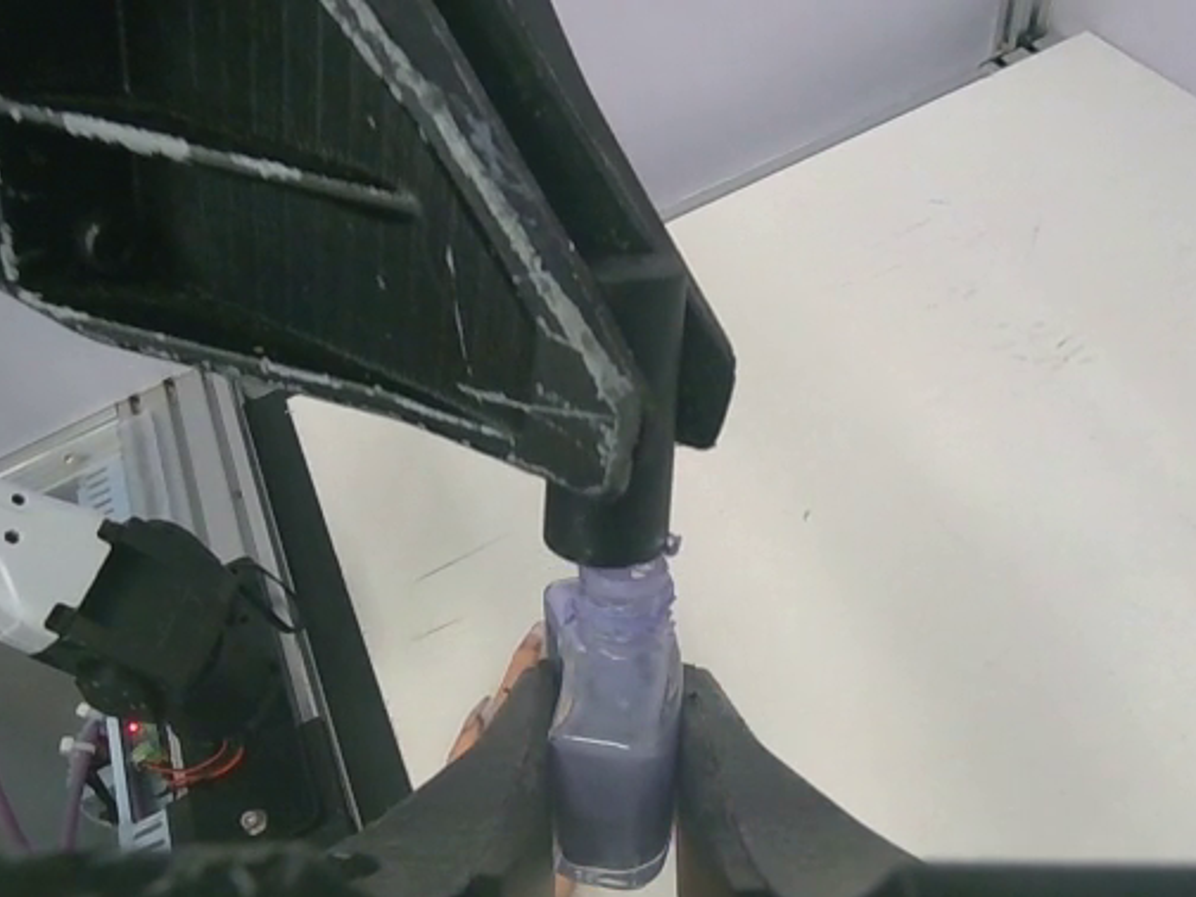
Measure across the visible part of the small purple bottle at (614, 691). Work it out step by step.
Actual size ~ 4.4 cm
Endpoints: (611, 567), (620, 887)
Size in pixels = sqrt((620 - 611)**2 + (887 - 567)**2) = 320 px
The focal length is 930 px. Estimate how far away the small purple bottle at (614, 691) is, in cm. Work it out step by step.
Depth = focal length * actual size / size in pixels = 930 * 4.4 / 320 = 12.8 cm
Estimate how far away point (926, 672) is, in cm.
48.8
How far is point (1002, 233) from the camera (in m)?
0.642
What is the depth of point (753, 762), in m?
0.102
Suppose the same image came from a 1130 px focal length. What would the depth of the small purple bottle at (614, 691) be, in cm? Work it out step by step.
Depth = focal length * actual size / size in pixels = 1130 * 4.4 / 320 = 15.5 cm
